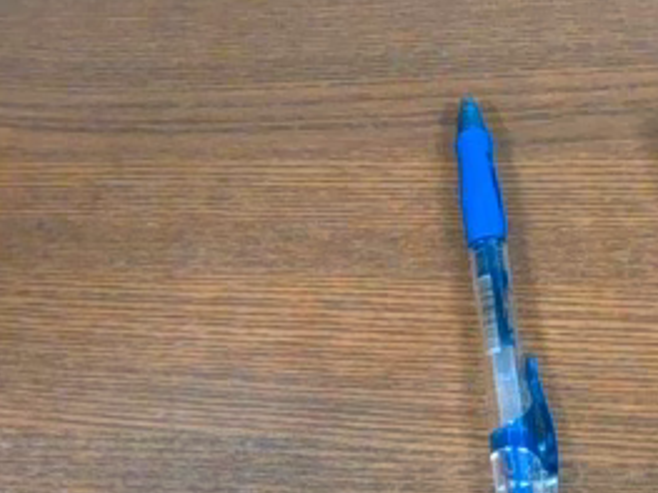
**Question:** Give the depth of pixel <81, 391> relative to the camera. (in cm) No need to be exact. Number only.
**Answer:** 23

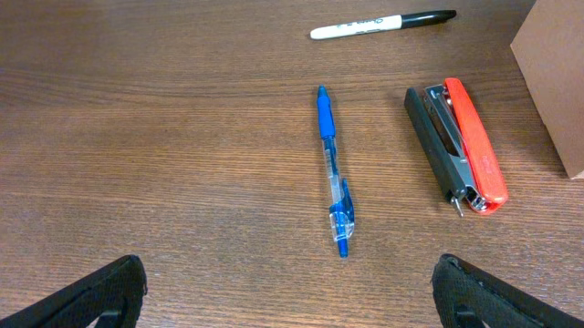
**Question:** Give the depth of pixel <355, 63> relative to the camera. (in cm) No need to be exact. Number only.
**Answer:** 27

